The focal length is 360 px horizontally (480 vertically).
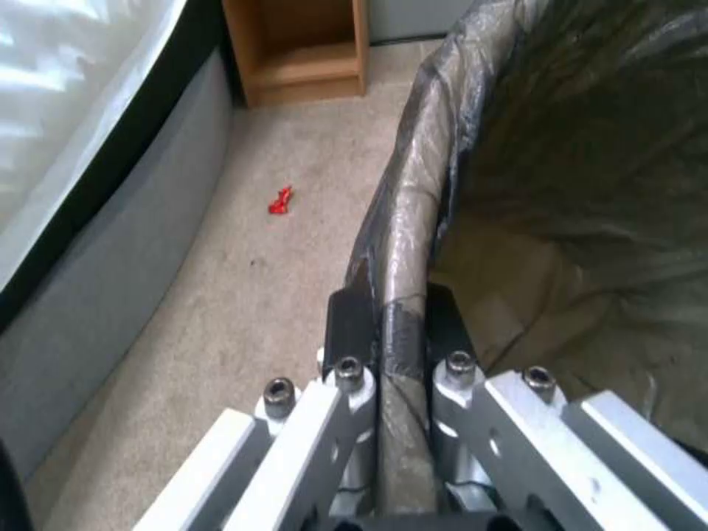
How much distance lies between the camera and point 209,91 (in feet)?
2.953

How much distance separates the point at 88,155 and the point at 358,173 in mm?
553

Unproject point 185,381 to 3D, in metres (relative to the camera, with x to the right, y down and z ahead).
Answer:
(-0.283, 0.144, 0.606)

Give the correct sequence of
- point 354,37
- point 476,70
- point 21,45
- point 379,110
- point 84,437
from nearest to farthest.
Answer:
point 476,70 < point 21,45 < point 84,437 < point 379,110 < point 354,37

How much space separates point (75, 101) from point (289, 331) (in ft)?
1.319

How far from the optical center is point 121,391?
605 millimetres

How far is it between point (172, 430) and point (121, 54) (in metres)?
0.448

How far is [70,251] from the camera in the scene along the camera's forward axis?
0.523 metres

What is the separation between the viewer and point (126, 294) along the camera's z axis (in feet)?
2.051

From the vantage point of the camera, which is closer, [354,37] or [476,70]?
[476,70]

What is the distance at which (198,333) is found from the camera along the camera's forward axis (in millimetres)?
665

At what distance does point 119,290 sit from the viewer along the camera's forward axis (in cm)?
60.9

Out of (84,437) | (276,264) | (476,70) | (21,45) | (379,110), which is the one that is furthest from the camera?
(379,110)

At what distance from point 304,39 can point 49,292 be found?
1.063 m

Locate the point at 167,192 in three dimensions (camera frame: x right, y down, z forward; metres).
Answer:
(-0.372, -0.113, 0.720)

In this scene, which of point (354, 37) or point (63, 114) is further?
point (354, 37)

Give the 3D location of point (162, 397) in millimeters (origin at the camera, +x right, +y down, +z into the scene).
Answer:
(-314, 161, 591)

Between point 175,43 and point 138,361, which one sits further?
point 175,43

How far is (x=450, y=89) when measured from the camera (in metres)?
0.125

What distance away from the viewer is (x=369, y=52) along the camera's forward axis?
1322 millimetres

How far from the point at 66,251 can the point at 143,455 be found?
0.826 feet

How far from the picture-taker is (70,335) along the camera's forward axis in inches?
20.96

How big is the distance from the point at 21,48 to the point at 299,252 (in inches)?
18.52
